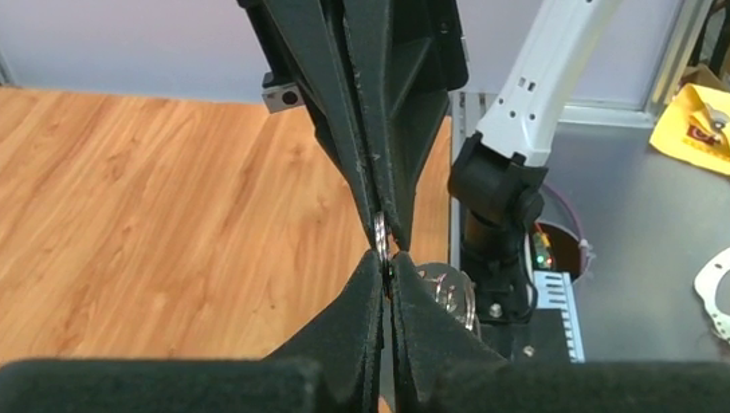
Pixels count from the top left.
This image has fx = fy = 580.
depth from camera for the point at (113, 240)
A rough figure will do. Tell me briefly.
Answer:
The point at (113, 240) has a depth from the camera of 26 inches.
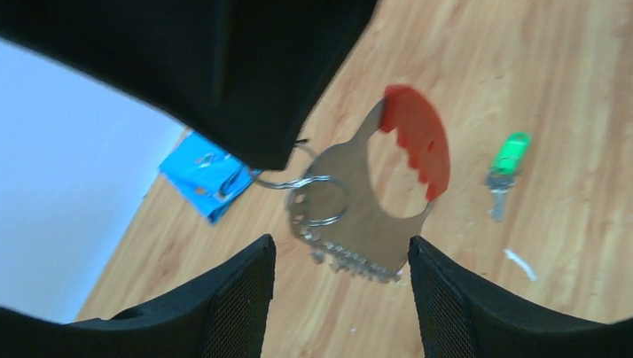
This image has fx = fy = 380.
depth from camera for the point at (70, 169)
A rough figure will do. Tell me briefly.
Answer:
The point at (70, 169) has a depth from the camera of 24 inches.
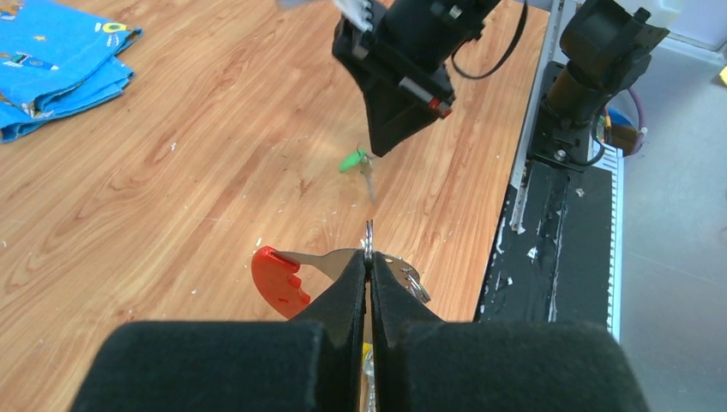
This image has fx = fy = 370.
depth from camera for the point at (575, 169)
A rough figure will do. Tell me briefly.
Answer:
The point at (575, 169) has a depth from the camera of 17 inches.
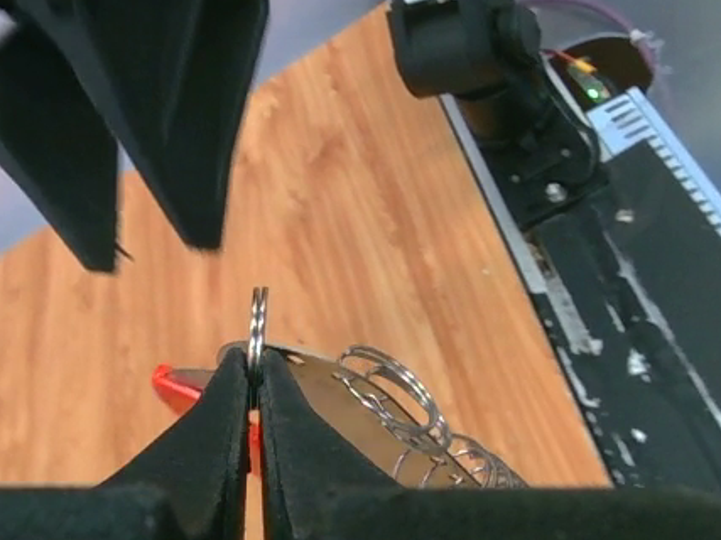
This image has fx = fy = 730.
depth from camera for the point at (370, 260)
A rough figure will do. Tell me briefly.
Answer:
The point at (370, 260) has a depth from the camera of 24 inches.
